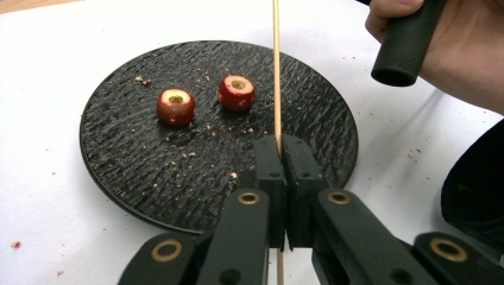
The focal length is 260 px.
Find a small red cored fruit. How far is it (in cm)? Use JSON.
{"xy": [175, 109], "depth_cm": 19.3}
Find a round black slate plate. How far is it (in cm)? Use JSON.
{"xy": [163, 169], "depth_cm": 17.2}
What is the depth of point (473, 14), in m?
0.136
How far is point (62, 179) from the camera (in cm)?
17.3
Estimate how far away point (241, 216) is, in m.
0.064
